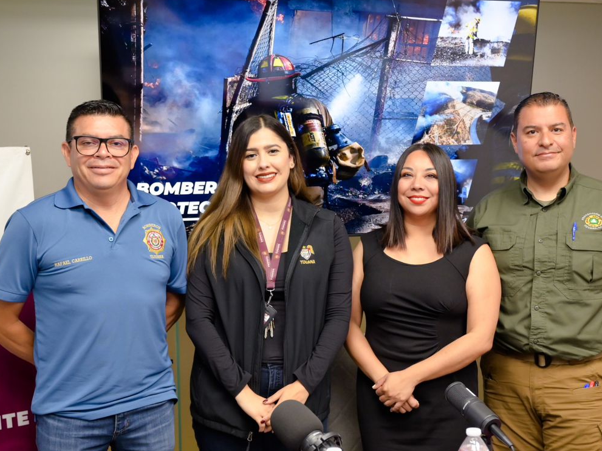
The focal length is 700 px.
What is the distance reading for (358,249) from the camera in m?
2.61

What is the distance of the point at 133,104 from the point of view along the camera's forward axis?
3.23 metres

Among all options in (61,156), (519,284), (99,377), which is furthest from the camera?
(61,156)

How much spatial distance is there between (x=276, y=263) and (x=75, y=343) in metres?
0.69

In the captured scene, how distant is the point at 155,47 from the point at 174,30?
0.37ft

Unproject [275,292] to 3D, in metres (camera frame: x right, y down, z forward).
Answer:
(-0.08, 0.22, 2.33)

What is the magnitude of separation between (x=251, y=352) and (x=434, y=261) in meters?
0.72

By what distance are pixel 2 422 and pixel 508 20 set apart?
2.88 m

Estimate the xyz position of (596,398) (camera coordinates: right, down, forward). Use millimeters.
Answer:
(1077, 632, 2530)

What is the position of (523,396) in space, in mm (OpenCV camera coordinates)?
(820, 632, 2562)

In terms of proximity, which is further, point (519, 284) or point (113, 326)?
point (519, 284)

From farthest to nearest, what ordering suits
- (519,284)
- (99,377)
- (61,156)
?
(61,156)
(519,284)
(99,377)

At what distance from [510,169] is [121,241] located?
6.98 ft

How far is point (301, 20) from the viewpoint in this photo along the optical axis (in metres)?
3.33

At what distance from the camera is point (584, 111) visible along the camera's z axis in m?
3.95

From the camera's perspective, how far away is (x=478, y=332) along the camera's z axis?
239 centimetres

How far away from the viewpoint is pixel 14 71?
137 inches

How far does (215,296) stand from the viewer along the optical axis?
2327mm

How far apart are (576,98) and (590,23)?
0.42 metres

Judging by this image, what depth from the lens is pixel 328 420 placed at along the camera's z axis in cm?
261

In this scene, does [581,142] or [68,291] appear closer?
[68,291]

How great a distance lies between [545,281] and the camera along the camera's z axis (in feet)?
8.45

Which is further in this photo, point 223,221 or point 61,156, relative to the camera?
point 61,156
